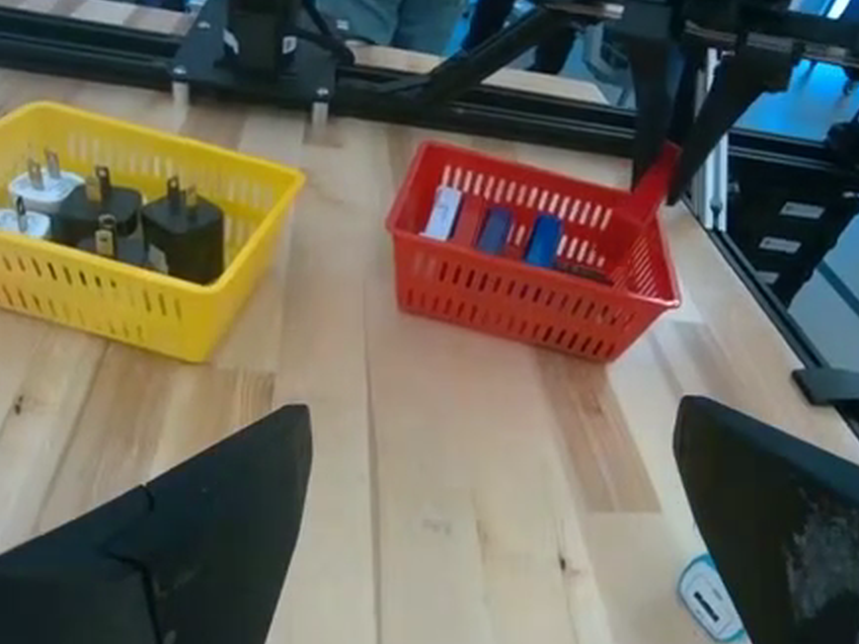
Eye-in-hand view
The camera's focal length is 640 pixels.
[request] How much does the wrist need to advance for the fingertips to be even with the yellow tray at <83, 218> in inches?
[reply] About 7.8 inches.
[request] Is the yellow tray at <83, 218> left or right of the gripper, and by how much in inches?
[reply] Best guess: 7.0 inches left.
